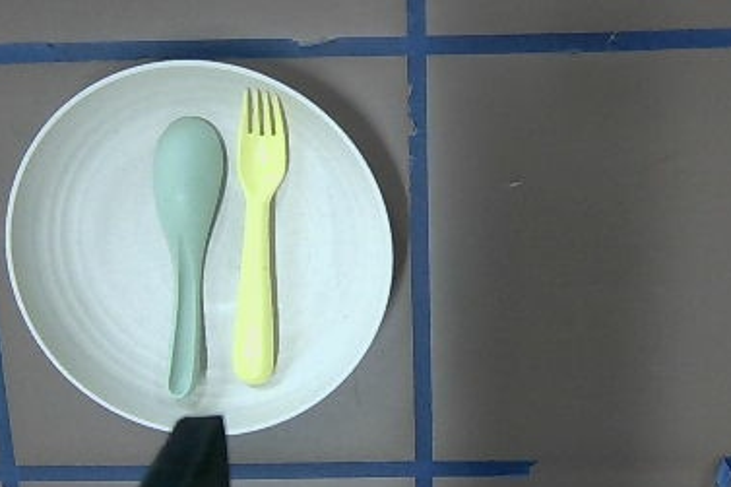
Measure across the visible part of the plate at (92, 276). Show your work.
Actual size ≈ 20.0 cm
Edges: (7, 231), (392, 260)
Size in pixels = sqrt((392 - 7)^2 + (260 - 231)^2) = 386 px
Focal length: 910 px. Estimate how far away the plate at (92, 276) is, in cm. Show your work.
Depth = focal length * actual size / size in pixels = 910 * 20.0 / 386 = 47.2 cm
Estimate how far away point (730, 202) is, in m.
0.480
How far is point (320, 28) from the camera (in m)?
0.465
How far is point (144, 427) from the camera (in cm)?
51.7
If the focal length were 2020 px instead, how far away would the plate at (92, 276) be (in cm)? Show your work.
Depth = focal length * actual size / size in pixels = 2020 * 20.0 / 386 = 104.7 cm
